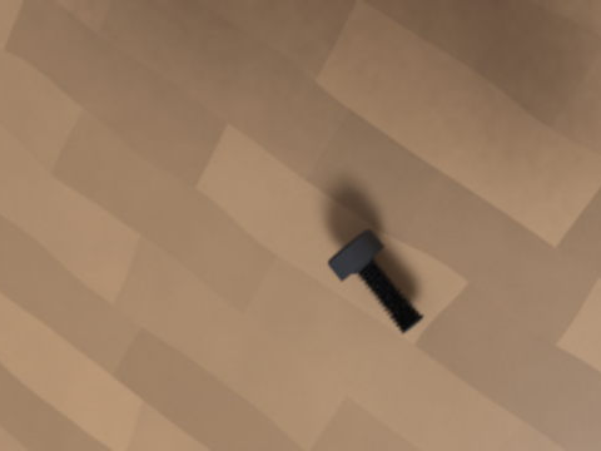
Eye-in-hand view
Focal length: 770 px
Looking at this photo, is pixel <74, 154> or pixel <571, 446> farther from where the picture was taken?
Pixel <74, 154> is more distant.
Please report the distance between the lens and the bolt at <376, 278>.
About 0.205 m from the camera.
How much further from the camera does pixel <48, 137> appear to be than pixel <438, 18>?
Looks like 0.051 m.
